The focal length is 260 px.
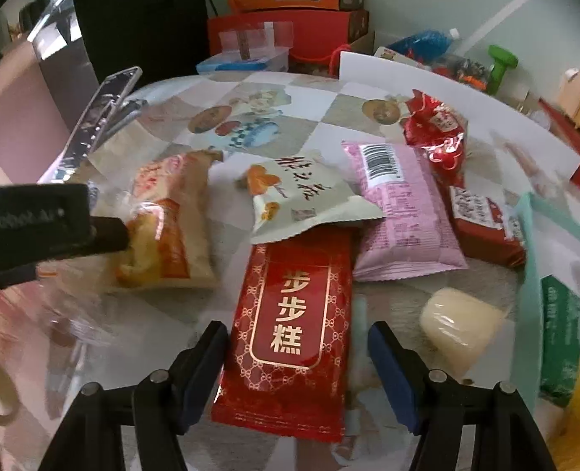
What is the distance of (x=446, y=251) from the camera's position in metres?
0.112

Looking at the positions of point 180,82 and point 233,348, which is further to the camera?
point 180,82

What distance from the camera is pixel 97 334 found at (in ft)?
0.387

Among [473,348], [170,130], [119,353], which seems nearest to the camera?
[473,348]

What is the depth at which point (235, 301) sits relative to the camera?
0.424ft

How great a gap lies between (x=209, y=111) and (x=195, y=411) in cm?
26.7

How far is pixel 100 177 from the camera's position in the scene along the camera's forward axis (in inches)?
6.90

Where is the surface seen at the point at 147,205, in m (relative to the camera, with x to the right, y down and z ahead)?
(-0.076, -0.017, 0.123)

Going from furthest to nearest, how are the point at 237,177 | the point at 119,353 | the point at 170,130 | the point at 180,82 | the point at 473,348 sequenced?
the point at 180,82 → the point at 170,130 → the point at 237,177 → the point at 119,353 → the point at 473,348

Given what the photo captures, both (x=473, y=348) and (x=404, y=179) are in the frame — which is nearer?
(x=473, y=348)

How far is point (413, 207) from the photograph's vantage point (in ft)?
0.392

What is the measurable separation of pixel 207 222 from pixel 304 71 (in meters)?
0.429

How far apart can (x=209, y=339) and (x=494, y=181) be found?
254 millimetres

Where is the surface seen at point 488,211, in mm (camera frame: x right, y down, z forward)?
(129, -19, 131)

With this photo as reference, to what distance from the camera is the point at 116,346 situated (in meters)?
0.114

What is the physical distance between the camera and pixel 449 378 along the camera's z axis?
0.208 feet

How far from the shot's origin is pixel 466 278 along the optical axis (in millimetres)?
131

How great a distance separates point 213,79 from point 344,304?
328mm

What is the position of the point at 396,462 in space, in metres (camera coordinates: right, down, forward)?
(0.050, 0.105, 0.077)

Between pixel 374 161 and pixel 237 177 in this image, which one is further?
pixel 237 177

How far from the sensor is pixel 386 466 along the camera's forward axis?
7.7 centimetres

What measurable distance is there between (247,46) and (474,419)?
1.601 ft

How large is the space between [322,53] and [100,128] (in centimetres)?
37.9
